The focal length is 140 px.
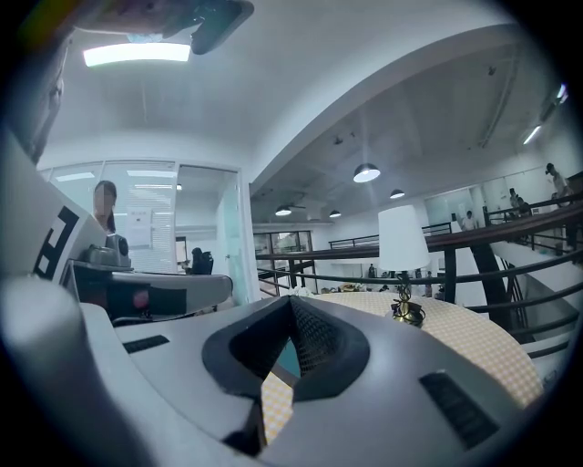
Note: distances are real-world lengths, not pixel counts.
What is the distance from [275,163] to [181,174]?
1442mm

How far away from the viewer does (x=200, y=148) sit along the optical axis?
5.348 ft

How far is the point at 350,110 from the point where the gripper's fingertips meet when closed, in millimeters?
1466

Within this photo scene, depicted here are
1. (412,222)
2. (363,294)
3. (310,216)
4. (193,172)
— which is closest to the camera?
(412,222)

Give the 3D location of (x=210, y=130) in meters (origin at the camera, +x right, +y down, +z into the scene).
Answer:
(-1.301, -1.598, 1.721)

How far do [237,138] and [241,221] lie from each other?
57.34 inches

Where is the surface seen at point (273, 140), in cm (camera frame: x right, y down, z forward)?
(-23.7, -115.3, 157.4)

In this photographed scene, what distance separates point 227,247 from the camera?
2475mm

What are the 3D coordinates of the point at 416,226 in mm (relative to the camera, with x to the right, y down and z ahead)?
(340, -11, 299)

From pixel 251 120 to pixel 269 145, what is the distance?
87.4 centimetres

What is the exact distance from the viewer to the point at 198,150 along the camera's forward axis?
1.605 meters

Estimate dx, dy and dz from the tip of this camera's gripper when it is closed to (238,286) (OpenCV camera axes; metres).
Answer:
(-0.901, 0.892, 2.022)

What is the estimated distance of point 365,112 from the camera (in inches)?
72.91

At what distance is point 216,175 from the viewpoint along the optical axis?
6.329 ft

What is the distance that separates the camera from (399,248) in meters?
0.317

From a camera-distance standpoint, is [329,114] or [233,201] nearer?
[329,114]

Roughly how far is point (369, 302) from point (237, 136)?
2751 mm

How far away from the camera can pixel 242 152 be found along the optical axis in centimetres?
203.7

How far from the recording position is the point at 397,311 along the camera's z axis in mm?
353

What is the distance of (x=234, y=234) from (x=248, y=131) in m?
1.874

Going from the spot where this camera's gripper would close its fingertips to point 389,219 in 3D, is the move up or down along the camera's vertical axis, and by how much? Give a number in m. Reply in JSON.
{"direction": "up", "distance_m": 0.085}

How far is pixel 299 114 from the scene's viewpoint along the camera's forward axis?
46.22 inches

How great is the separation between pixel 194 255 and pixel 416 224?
9.453 ft

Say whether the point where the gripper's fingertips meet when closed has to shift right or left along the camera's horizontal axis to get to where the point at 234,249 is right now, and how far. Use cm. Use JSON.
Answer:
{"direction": "left", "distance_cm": 93.8}

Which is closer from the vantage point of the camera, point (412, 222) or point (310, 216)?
point (412, 222)

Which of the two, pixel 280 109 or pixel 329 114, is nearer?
pixel 329 114

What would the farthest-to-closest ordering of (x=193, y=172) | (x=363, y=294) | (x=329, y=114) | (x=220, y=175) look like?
(x=220, y=175)
(x=193, y=172)
(x=329, y=114)
(x=363, y=294)
